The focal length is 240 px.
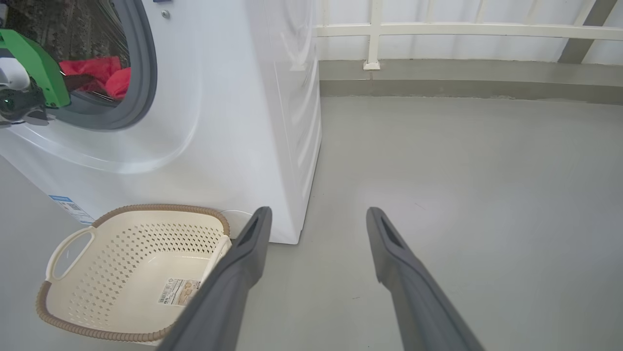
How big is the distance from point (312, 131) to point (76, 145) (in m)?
0.44

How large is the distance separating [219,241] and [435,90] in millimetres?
902

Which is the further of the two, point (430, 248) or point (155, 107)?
point (430, 248)

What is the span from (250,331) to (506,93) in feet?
3.56

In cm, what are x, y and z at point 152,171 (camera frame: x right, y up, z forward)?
(-26.4, 0.1, 39.3)

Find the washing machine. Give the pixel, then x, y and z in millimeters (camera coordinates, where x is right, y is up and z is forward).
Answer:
[233,122], at (-94, 62, 292)

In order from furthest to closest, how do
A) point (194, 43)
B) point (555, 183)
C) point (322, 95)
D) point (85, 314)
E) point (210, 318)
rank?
point (322, 95) → point (555, 183) → point (85, 314) → point (194, 43) → point (210, 318)

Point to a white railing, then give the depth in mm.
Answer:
[437, 31], 848 mm

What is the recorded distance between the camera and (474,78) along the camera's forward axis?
0.85 m

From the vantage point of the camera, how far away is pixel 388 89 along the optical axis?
0.91 metres

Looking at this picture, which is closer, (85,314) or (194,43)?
(194,43)

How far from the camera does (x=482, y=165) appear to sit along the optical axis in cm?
61.8

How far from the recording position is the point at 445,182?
59.3 cm

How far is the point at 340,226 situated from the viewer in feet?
1.75

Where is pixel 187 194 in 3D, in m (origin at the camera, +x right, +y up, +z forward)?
(-0.220, -0.039, 0.423)

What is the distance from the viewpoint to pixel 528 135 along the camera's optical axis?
685 millimetres

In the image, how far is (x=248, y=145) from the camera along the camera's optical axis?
0.32 m

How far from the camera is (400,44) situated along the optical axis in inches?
38.39

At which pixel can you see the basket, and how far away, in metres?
(161, 208), 0.452 metres

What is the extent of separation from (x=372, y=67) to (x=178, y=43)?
0.84 metres

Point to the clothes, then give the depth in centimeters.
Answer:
(105, 73), 35.6 centimeters
